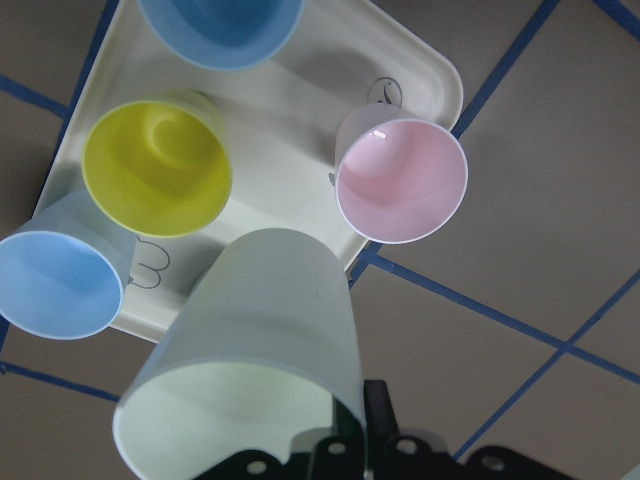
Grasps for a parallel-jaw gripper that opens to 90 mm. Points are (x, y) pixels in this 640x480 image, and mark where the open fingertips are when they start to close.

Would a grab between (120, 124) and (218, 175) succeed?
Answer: No

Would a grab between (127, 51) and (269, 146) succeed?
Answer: No

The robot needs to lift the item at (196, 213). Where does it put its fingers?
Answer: [[94, 109], [238, 187]]

